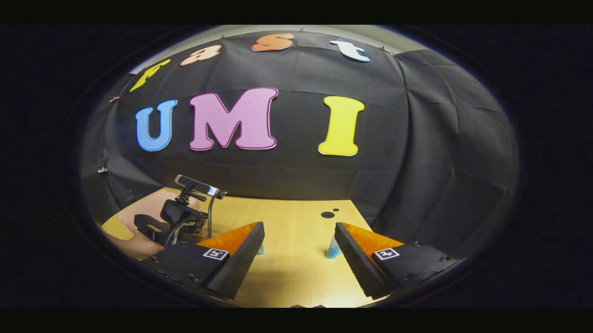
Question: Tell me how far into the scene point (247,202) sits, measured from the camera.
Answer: 60.9 centimeters

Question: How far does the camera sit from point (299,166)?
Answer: 54.9 centimeters

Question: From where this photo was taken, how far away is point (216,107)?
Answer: 40.0 centimeters

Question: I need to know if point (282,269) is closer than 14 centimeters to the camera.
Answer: No

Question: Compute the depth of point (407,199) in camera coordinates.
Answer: 54.0 centimeters

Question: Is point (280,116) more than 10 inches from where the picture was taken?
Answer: Yes

